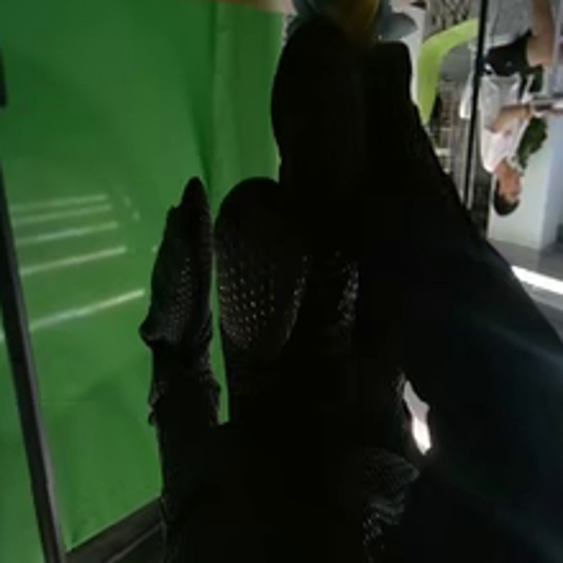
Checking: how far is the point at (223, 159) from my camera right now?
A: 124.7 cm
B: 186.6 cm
A: 124.7 cm
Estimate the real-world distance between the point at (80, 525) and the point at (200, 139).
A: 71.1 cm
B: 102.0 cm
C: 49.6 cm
B: 102.0 cm
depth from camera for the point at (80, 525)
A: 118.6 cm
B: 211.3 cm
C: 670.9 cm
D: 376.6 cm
A: 118.6 cm
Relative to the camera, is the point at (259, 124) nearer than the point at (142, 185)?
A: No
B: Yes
A: No
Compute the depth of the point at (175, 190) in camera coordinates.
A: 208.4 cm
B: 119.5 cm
B: 119.5 cm
